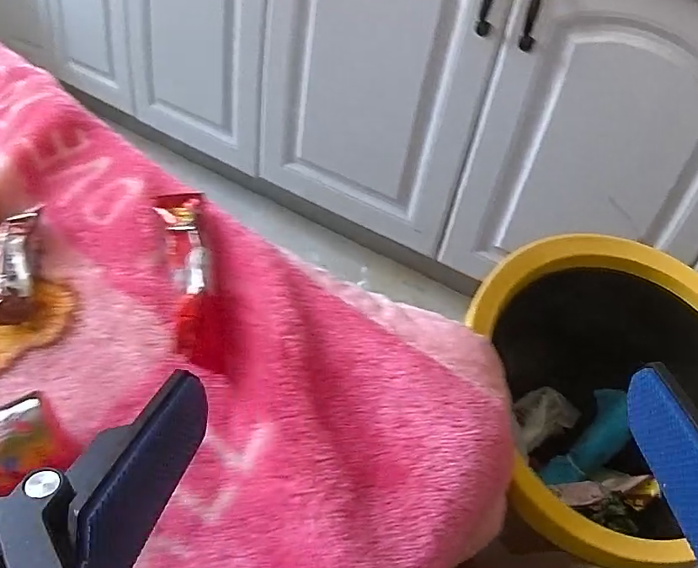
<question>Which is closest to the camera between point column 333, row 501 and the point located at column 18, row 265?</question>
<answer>It looks like point column 333, row 501 is nearer.</answer>
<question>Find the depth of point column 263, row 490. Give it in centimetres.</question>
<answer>Roughly 19.5 cm from the viewpoint.</answer>
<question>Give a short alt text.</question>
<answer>Gripper above wrappers on pink blanket</answer>
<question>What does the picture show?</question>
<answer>A gripper is over a fuzzy pink blanket with shiny wrappers on it, beside a yellow-rimmed bin holding rubbish and a row of pale cabinets.</answer>
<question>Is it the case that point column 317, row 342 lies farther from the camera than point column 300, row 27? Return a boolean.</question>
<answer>False</answer>
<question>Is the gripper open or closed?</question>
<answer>The gripper is open.</answer>
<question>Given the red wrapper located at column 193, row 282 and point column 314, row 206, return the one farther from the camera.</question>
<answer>That would be point column 314, row 206.</answer>
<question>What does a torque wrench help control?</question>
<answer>How tightly a fastener is turned</answer>
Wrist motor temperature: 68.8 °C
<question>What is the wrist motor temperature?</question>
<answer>68.8 °C</answer>
